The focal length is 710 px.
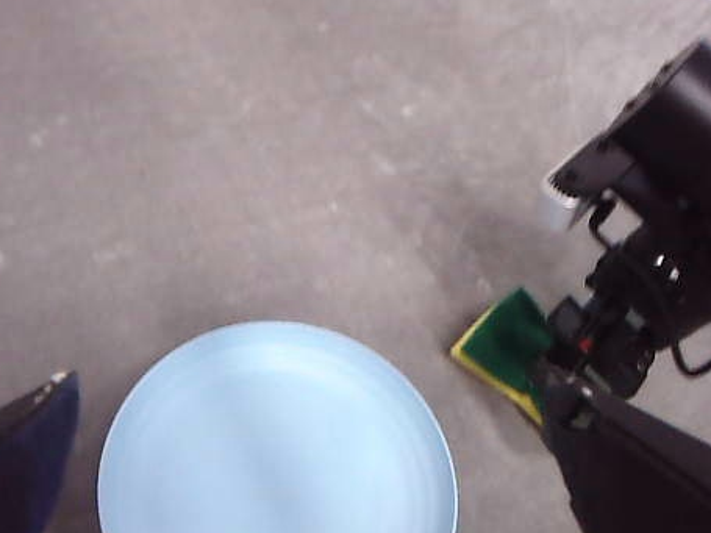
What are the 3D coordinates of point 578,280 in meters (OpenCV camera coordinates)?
(0.182, 0.011, 0.594)

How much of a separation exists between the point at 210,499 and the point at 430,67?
2.338ft

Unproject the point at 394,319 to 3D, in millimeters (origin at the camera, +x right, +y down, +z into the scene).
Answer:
(29, 39, 526)

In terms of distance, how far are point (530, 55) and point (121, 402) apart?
0.599 metres

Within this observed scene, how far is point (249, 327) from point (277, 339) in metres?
0.021

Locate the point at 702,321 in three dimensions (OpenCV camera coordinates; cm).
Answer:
(18.4, 2.9, 39.2)

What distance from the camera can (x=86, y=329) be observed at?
463 mm

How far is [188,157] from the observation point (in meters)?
0.588

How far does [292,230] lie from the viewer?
0.561 metres

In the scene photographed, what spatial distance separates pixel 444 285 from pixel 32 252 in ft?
1.007

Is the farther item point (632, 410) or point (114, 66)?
point (114, 66)

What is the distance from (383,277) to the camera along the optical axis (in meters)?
0.550

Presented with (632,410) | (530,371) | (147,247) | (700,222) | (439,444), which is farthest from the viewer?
(147,247)

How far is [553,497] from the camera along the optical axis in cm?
46.2

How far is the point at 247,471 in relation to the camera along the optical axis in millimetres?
92

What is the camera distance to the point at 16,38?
63.9 cm

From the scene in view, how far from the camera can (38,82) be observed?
1.991ft

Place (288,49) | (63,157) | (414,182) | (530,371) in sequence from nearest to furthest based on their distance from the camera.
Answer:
(530,371), (63,157), (414,182), (288,49)

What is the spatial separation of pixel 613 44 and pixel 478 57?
0.626ft

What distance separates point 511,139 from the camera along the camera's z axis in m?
0.700

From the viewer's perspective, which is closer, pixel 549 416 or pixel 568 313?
pixel 549 416

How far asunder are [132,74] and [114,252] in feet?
0.711
